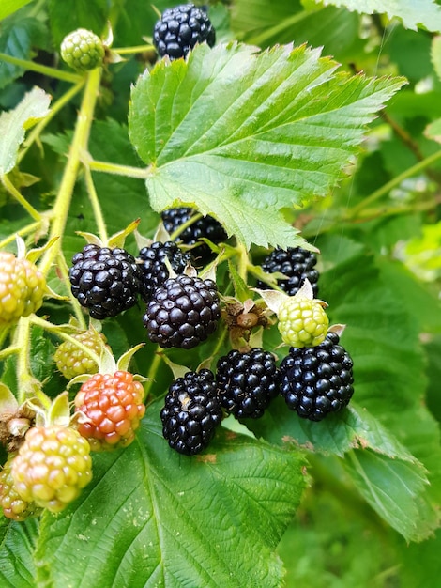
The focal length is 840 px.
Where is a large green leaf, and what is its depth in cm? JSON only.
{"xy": [250, 132], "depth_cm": 24.9}
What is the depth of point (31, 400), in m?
0.20
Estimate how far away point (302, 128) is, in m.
0.24
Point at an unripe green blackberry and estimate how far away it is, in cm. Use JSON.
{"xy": [52, 467], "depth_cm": 18.7}
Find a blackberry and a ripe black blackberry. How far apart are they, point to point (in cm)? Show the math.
Blackberry: at (190, 412), depth ≈ 22.2 cm
Ripe black blackberry: at (317, 379), depth ≈ 22.5 cm
Gap across the image ≈ 3.5 cm
Depth gap = 22.5 - 22.2 = 0.3 cm
Distance = √(gap across the image² + depth gap²) = √(3.5² + 0.3²) = 3.5 cm
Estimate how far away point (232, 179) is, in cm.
24.7
